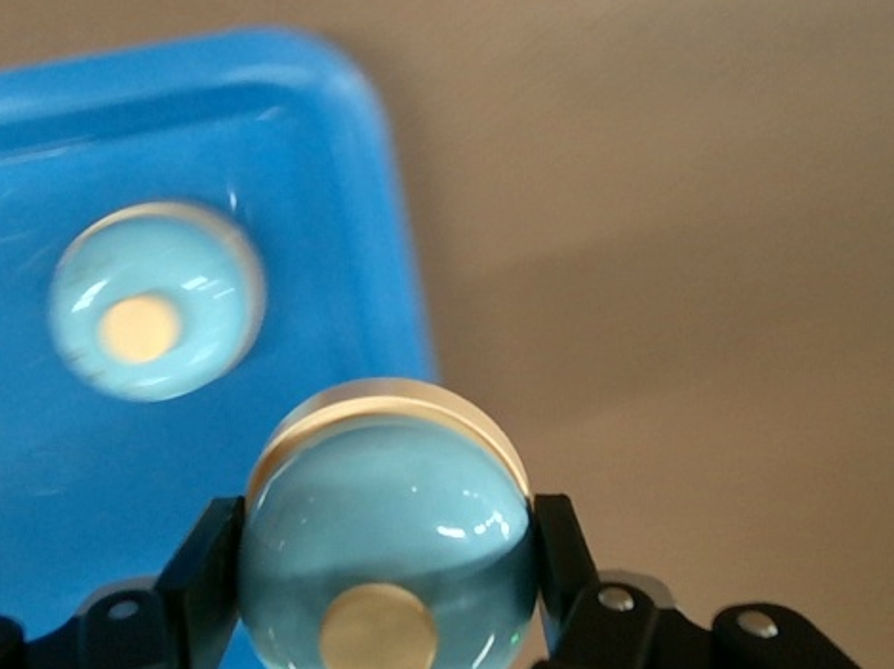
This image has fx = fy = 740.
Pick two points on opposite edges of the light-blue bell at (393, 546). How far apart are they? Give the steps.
Real size ~ 5.4 cm
Opposite edges: (241, 546), (532, 546)
Size in pixels = 532 - 241 = 291 px
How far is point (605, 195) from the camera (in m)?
0.27
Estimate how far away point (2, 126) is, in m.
0.21
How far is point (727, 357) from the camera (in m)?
0.29
